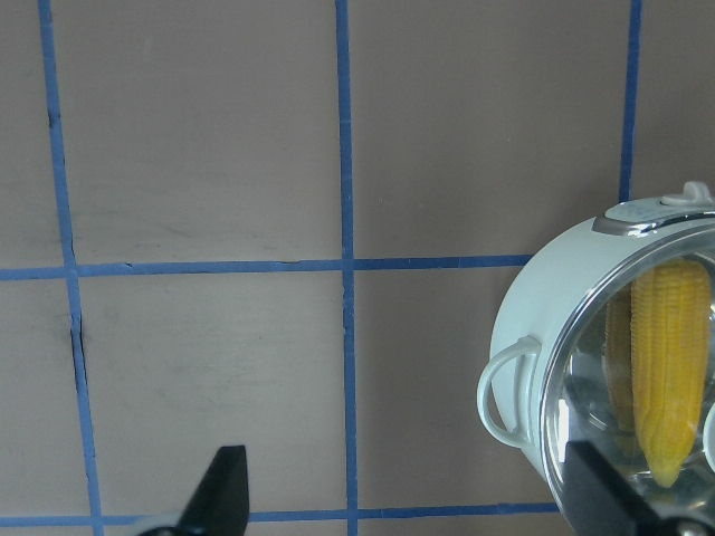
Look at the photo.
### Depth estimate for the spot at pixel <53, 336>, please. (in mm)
454 millimeters

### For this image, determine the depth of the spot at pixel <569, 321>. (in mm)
322 millimeters

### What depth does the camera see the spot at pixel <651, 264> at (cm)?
32.6 centimeters

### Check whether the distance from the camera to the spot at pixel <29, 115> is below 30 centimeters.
Nope

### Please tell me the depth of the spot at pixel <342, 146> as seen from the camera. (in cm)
43.3 centimeters

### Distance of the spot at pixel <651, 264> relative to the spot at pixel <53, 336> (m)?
0.477 meters

